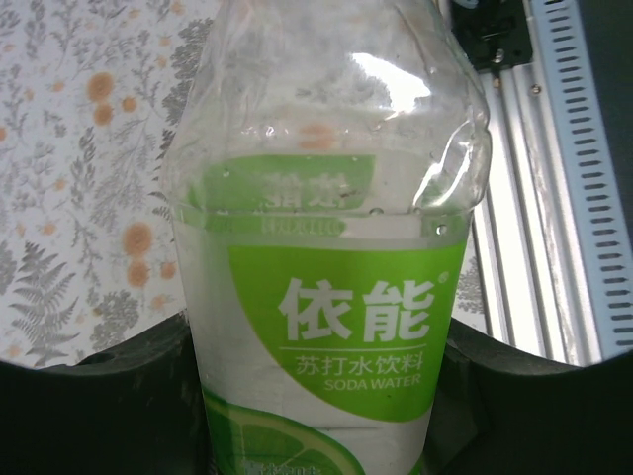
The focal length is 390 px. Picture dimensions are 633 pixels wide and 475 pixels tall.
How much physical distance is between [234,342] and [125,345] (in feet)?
0.09

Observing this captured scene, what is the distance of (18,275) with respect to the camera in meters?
0.49

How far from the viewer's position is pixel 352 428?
0.07 metres

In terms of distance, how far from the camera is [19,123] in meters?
0.52

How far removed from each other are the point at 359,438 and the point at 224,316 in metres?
0.04

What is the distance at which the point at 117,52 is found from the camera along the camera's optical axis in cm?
50.4

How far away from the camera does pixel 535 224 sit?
36.8cm

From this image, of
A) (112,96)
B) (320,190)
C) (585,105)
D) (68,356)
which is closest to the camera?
(320,190)

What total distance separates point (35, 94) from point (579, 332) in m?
0.70

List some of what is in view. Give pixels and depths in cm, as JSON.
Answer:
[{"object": "short green-tinted bottle", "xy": [331, 298], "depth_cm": 6.2}]

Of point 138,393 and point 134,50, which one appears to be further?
point 134,50

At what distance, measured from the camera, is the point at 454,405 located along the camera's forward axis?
0.07 metres

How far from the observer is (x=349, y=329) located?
6.4 centimetres

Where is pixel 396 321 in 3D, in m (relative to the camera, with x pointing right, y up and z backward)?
(0.014, -0.014, -0.064)

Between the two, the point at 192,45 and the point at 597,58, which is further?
the point at 192,45

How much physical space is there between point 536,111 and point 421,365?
0.40m

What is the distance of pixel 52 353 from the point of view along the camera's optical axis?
0.46 metres

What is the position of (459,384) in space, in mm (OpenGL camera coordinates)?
(28, -28, -73)
